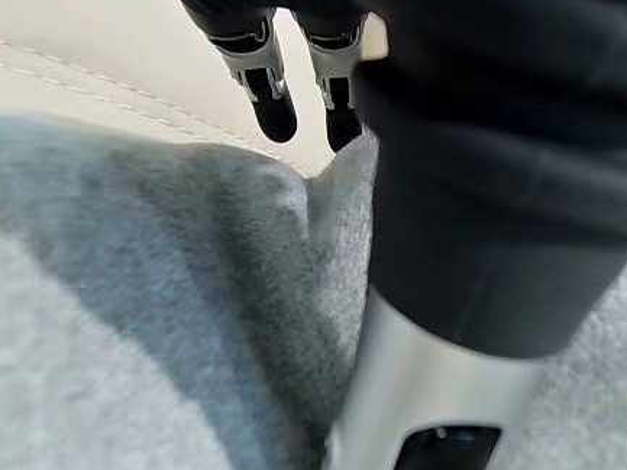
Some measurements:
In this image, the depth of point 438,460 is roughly 6.3 centimeters.
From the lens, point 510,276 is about 5.3 centimeters away.
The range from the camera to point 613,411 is 6.5 centimeters.
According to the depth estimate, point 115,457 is 6.5 centimeters from the camera.
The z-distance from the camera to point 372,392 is 6.5 centimeters.
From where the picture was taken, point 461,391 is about 5.9 centimeters away.
